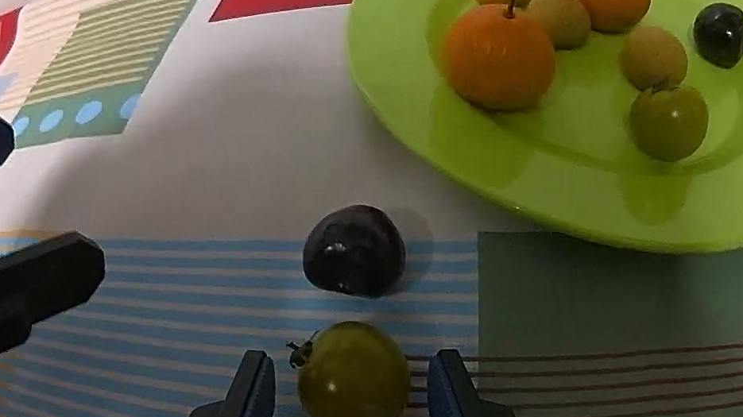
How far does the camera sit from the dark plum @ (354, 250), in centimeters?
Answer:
13.0
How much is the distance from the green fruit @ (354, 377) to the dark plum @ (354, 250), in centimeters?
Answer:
3.5
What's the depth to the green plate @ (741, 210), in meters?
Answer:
0.118
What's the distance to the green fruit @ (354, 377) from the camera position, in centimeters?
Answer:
11.0
